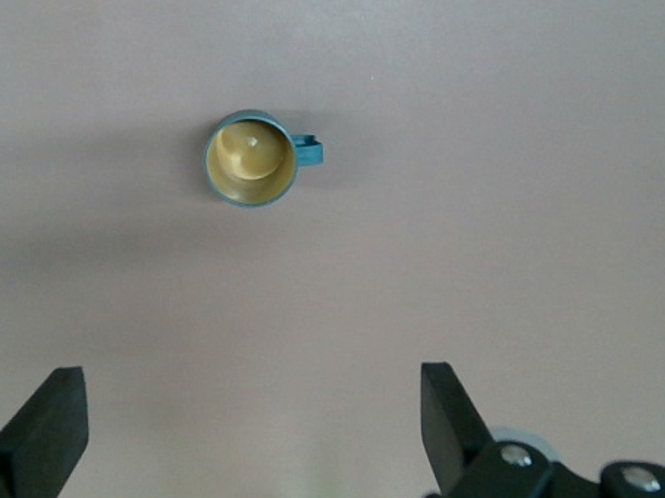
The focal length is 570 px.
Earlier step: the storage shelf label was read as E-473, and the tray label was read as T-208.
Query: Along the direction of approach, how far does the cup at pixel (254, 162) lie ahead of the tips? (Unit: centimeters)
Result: 42.8 cm.
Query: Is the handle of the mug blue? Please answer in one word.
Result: Yes
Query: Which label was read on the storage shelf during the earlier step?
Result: The storage shelf label was read as E-473.
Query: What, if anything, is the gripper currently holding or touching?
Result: Nothing at all
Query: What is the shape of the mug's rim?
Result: The rim of the mug is round.
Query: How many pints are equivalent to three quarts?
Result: Three quarts are equivalent to six pints.
